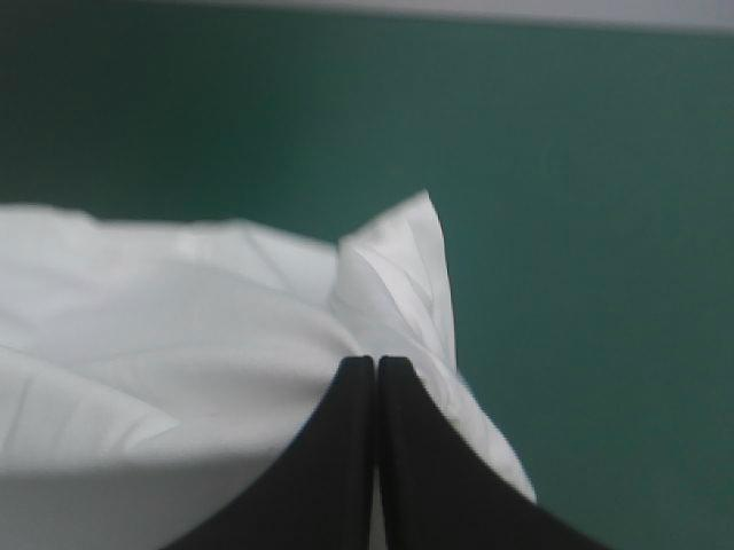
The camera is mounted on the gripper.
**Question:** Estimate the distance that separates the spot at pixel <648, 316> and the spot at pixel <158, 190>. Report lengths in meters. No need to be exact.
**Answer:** 0.37m.

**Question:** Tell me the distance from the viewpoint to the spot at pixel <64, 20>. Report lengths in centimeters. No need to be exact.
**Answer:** 50cm.

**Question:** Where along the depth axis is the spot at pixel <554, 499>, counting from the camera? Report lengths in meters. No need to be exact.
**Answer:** 0.36m.

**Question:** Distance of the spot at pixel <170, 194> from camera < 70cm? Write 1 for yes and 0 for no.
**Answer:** 1

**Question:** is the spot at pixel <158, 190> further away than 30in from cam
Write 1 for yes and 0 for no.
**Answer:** 0

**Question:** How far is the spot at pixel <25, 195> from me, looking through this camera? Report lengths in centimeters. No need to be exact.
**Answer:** 44cm.

